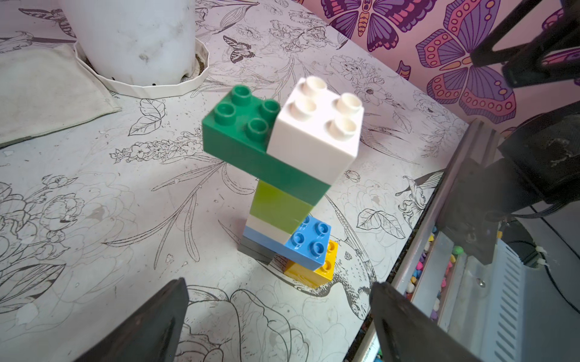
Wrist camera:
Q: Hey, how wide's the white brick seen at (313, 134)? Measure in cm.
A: Something like 3.2 centimeters.
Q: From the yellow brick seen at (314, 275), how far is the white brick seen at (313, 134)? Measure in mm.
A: Best guess: 133 millimeters.
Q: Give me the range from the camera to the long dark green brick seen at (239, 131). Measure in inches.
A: Close to 3.5 inches.
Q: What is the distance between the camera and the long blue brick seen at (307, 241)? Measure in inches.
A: It's 6.1 inches away.
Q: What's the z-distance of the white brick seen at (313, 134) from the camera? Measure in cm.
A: Depth: 7.4 centimeters.
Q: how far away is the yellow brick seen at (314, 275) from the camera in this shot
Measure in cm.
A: Roughly 16.9 centimeters.
